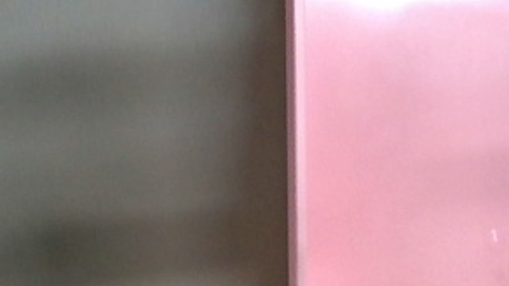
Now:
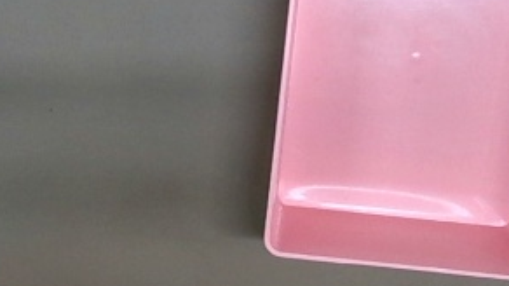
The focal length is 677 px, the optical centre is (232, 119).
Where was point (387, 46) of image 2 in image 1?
[448, 225]
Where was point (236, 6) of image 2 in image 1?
[190, 195]
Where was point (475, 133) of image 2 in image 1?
out of view
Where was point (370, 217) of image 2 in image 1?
out of view
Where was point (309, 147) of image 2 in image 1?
out of view
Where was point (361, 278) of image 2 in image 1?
out of view
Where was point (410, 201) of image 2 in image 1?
out of view
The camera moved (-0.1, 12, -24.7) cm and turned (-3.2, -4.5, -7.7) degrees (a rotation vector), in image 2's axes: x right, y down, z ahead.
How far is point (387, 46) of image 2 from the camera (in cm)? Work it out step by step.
Same point in image 1: (448, 225)
Lens distortion: small
With the camera's turn undone = (448, 225) rotated by (3.2, 4.5, 7.7) degrees = (492, 221)
Shift in y = 221 - 46 = 175 px
Pixels from centre = 221 - 119 = 102 px
Depth = (focal length * move down - pixels from centre * move ahead) / shift = (677 * 12 - 102 * (-24.7)) / 175 = (8124 - (-2519.4)) / 175 = 10643.4 / 175 = 60.8 cm
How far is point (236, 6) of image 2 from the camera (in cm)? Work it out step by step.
Same point in image 1: (190, 195)
Lens distortion: small
With the camera's turn undone = (190, 195) rotated by (3.2, 4.5, 7.7) degrees = (236, 154)
Shift in y = 154 - 6 = 148 px
Pixels from centre = 154 - 119 = 35 px
Depth = (focal length * move down - pixels from centre * move ahead) / shift = (677 * 12 - 35 * (-24.7)) / 148 = (8124 - (-864.5)) / 148 = 8988.5 / 148 = 60.7 cm
